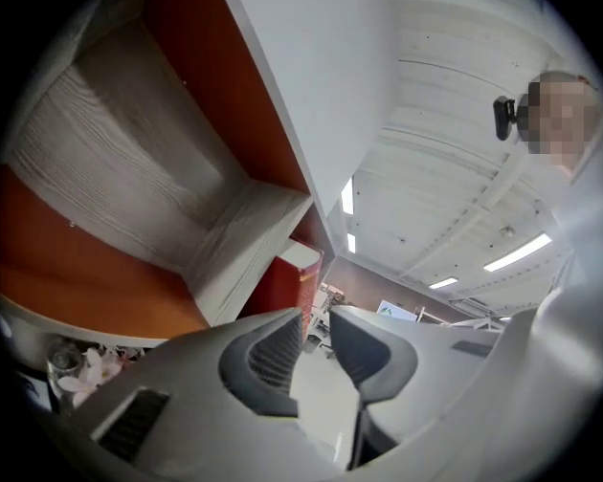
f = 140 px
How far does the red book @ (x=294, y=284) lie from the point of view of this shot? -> 164 mm
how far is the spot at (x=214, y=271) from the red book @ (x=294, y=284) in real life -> 103 mm
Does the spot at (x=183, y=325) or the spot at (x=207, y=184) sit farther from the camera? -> the spot at (x=207, y=184)
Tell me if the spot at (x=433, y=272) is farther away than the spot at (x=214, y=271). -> yes
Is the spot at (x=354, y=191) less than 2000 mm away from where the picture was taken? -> no
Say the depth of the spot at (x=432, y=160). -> 1106 mm
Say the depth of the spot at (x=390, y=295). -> 4044 mm
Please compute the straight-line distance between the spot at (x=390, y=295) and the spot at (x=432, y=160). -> 4211 mm
